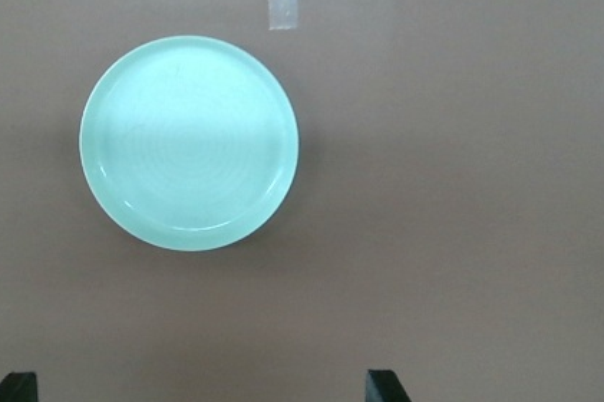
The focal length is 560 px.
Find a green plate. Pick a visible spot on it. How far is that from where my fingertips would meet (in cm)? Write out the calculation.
Where the fingertips would meet: at (202, 383), depth ≈ 16.4 cm
Green plate: at (190, 137), depth ≈ 48.1 cm
Forward = object depth - fingertip depth = 48.1 - 16.4 = 31.7 cm
Right of the fingertips ≈ -3.0 cm
Down from the fingertips ≈ -9.3 cm
Straight-line distance = sqrt(forward^2 + right^2 + down^2) = sqrt(31.7^2 + (-3.0)^2 + (-9.3)^2) = 33.2 cm
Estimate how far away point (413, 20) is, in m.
0.46
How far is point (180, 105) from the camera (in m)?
0.47
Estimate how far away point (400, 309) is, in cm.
51.7
